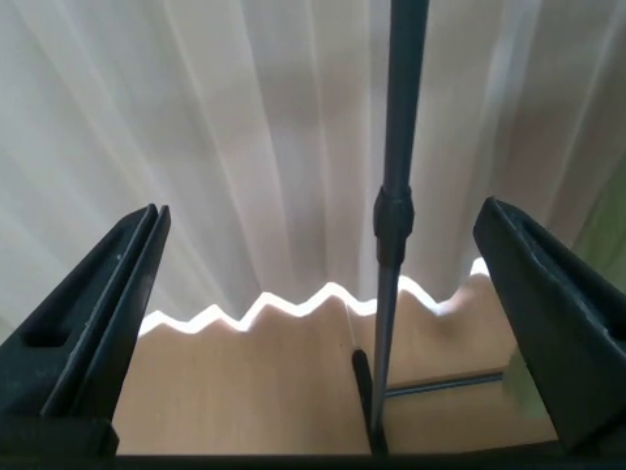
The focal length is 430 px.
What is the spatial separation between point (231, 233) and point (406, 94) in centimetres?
68.3

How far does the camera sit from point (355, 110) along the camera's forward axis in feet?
2.330

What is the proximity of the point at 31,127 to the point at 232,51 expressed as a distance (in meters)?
0.351

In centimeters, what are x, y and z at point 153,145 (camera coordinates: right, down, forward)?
(-27.4, -15.2, 71.0)

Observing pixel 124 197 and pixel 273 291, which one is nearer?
pixel 124 197

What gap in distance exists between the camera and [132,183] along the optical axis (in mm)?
766

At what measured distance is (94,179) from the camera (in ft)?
2.455

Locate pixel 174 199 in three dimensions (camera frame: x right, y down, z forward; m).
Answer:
(-0.270, -0.069, 0.807)

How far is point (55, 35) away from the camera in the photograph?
0.558 metres

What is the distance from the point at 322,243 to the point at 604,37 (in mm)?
605

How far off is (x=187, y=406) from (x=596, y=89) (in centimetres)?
107.2

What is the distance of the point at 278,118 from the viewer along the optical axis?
2.306 feet

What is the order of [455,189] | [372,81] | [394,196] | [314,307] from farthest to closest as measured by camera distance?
[314,307] > [455,189] > [372,81] > [394,196]

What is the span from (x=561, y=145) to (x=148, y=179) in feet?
2.532

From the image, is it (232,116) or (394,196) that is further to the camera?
(232,116)

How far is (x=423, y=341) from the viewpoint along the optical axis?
3.424 feet

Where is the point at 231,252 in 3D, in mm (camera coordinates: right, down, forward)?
(-186, 39, 947)

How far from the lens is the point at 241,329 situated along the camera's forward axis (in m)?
1.142

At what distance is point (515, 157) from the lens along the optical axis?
2.705 ft

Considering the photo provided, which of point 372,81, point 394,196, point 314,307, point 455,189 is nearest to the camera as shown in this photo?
point 394,196

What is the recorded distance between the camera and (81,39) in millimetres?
566

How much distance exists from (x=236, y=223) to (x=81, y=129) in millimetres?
337
